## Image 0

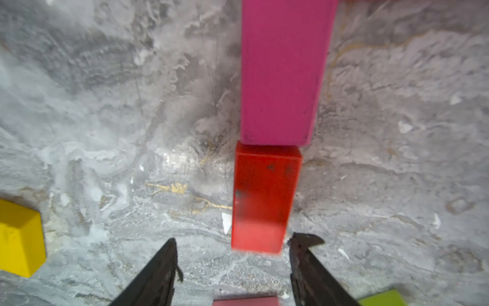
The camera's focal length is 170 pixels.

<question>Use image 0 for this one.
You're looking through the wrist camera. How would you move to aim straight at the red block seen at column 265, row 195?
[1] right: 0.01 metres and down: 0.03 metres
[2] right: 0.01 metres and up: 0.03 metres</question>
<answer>2</answer>
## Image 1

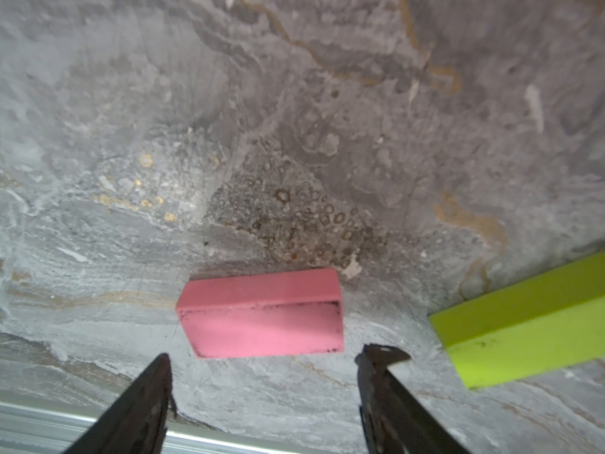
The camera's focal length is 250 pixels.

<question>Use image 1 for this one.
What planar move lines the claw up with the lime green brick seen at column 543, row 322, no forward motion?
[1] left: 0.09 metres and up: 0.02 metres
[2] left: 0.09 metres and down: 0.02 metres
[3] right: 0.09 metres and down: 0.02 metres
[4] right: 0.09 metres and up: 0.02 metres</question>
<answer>4</answer>
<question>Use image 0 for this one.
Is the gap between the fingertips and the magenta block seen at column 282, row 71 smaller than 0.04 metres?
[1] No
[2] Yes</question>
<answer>1</answer>
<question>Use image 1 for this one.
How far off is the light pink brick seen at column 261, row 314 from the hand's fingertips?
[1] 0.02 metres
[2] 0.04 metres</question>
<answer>1</answer>
